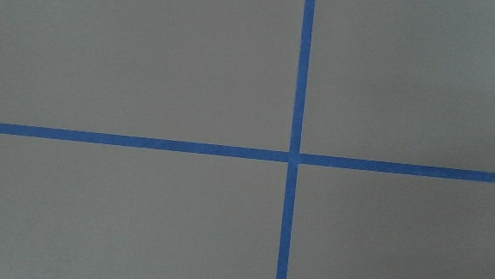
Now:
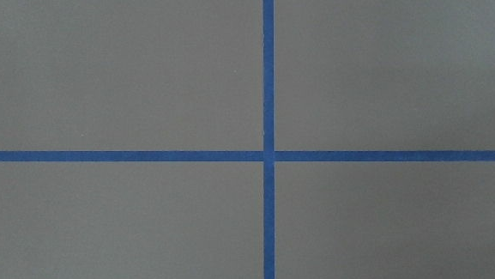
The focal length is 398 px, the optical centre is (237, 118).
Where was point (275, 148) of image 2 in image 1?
[301, 151]
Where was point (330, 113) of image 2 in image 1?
[357, 123]
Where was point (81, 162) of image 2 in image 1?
[111, 145]
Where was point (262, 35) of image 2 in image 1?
[300, 40]
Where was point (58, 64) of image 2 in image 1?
[99, 48]
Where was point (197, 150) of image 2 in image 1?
[225, 145]
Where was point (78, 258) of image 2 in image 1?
[100, 237]
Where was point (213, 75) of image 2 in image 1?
[248, 74]
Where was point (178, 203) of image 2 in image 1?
[202, 194]
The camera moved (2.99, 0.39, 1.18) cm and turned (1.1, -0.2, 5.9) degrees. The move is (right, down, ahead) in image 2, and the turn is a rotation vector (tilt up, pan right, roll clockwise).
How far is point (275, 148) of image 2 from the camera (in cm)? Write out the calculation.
Match in image 1: (301, 151)
Lens distortion: small
With the camera's turn undone = (301, 151) rotated by (-1.1, 0.2, -5.9) degrees = (306, 152)
Shift in x = 306 - 275 = 31 px
Pixels from centre = 306 - 237 = 69 px
Depth = (focal length * move right - pixels from centre * move ahead) / shift = (398 * 2.99 - 69 * 1.18) / 31 = (1190.02 - 81.42) / 31 = 1108.6 / 31 = 35.8 cm
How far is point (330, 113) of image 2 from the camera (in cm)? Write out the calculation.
Match in image 1: (357, 123)
Lens distortion: small
With the camera's turn undone = (357, 123) rotated by (-1.1, 0.2, -5.9) degrees = (359, 118)
Shift in x = 359 - 330 = 29 px
Pixels from centre = 359 - 237 = 122 px
Depth = (focal length * move right - pixels from centre * move ahead) / shift = (398 * 2.99 - 122 * 1.18) / 29 = (1190.02 - 143.96) / 29 = 1046.06 / 29 = 36.1 cm
